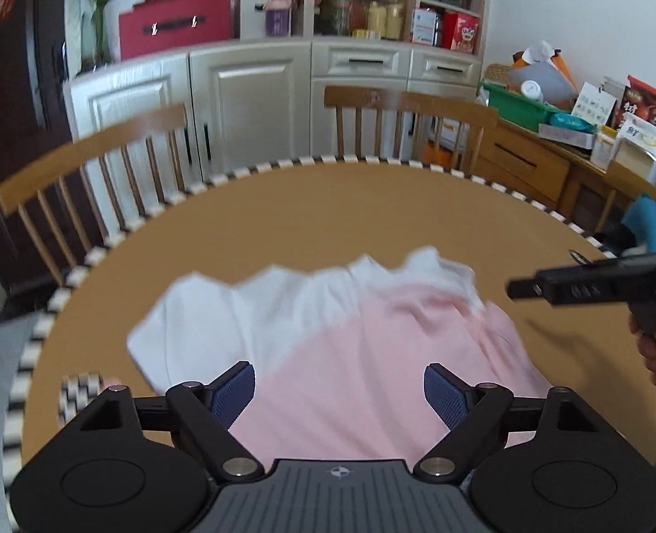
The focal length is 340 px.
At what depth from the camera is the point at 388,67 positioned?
44.77 inches

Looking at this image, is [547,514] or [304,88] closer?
[547,514]

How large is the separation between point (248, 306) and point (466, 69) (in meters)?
1.495

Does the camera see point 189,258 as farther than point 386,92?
No

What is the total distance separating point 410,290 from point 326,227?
0.145m

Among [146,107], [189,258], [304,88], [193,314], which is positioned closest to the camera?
[193,314]

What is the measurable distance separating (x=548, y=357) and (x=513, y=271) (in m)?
0.128

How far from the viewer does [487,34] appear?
45.28 inches

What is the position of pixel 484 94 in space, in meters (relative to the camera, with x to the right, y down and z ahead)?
(0.564, -0.642, 1.032)

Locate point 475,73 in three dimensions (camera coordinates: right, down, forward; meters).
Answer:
(0.670, -0.904, 1.271)

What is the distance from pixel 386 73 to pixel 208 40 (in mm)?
678

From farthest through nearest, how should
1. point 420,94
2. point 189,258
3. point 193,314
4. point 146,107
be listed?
point 146,107, point 420,94, point 189,258, point 193,314

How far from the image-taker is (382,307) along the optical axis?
0.988 ft

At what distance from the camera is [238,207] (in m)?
0.456

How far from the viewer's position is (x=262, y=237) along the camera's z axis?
1.293 ft

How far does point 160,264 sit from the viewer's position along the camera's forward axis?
0.354 m

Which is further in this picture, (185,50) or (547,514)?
(185,50)

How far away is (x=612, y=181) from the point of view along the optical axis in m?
0.561

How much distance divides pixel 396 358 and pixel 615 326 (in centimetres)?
27.7

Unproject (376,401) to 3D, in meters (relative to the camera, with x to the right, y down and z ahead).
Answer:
(0.034, 0.096, 0.226)

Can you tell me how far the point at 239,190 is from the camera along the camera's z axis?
1.639 feet

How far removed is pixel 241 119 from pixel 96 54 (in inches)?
24.30

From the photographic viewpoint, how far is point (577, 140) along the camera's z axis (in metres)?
0.680
